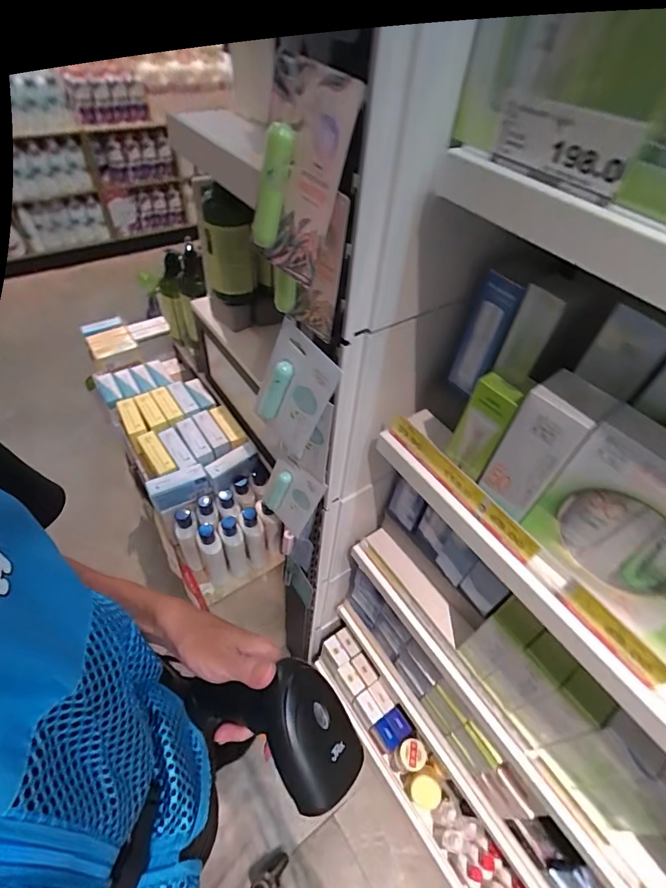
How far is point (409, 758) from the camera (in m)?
0.987
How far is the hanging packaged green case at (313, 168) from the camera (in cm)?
29.3
